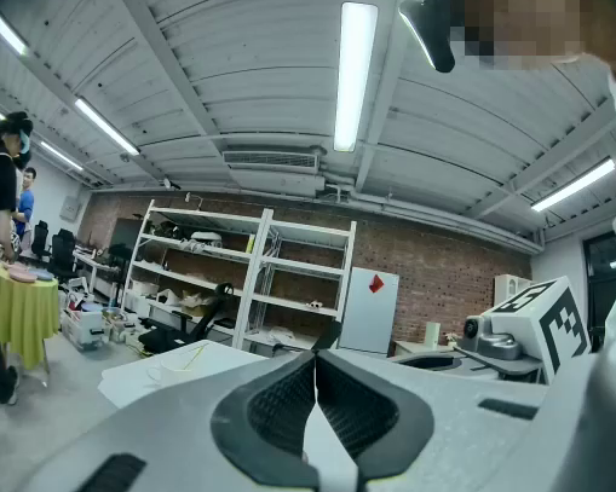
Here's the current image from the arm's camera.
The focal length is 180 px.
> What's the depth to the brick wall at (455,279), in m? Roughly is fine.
2.36 meters
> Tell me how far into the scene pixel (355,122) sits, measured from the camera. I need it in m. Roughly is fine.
1.34 meters
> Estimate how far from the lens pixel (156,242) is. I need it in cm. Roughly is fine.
255 centimeters
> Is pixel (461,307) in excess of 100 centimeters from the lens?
yep
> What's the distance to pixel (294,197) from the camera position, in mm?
2770 millimeters
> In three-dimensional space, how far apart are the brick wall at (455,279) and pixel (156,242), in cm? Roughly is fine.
486 centimeters
